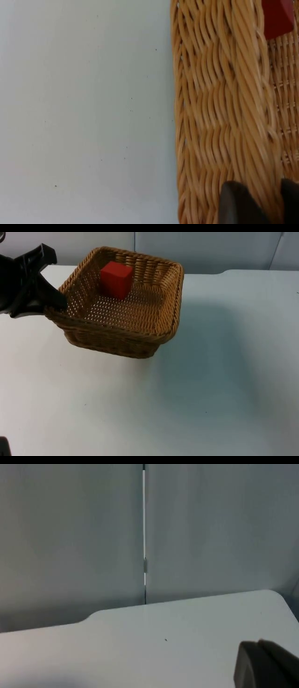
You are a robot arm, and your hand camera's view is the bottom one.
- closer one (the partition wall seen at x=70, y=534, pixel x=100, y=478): Pixel x=100, y=478.
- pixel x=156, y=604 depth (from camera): 735 millimeters.
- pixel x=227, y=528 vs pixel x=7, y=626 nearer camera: Pixel x=227, y=528.
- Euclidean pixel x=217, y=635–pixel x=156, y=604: 168 millimeters.
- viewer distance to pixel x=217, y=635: 669 millimeters.
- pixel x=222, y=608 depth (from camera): 723 millimeters.
